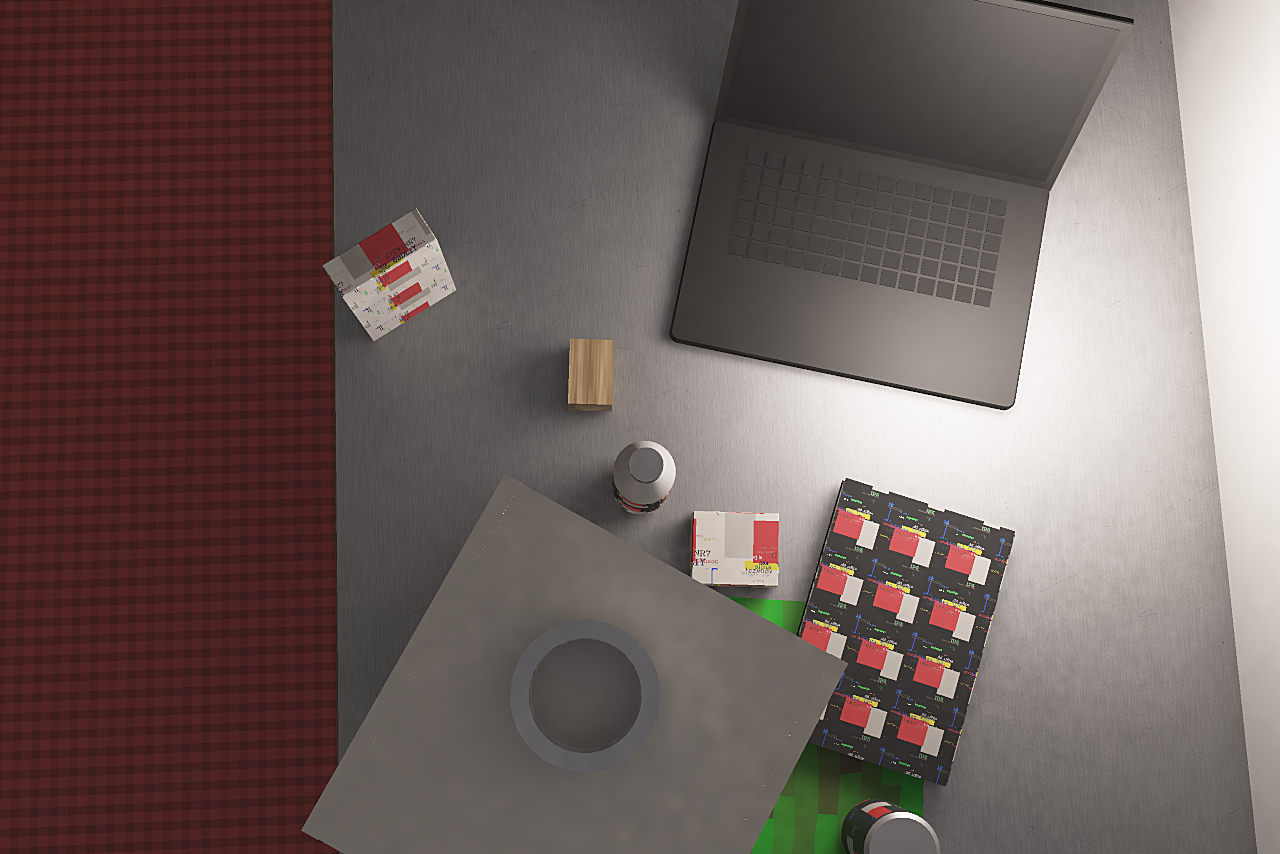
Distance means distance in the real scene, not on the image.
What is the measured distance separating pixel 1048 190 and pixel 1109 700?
0.504 metres

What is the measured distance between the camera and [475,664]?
1.009 metres

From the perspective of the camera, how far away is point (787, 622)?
1372mm

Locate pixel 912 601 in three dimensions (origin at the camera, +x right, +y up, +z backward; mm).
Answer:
(258, -165, -1356)

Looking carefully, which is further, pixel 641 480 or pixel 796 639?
pixel 641 480

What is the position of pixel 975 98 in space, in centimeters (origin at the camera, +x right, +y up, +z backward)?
(31.8, 31.1, -135.7)

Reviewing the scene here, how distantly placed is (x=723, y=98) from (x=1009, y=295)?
34.3 cm

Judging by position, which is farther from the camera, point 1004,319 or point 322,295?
point 322,295

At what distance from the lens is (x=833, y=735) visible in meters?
1.334

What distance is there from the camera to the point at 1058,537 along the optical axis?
54.83 inches

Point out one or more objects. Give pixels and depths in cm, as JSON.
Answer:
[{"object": "block", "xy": [590, 375], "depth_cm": 136.4}, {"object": "box", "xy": [734, 549], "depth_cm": 135.1}]

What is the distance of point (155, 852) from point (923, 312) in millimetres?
1344

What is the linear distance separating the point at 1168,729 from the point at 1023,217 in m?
0.516

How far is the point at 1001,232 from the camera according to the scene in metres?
1.426

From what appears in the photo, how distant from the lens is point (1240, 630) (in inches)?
53.93

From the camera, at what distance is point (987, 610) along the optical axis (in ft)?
4.450

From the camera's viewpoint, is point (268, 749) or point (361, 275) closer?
point (361, 275)

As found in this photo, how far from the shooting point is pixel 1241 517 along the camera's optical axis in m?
1.359
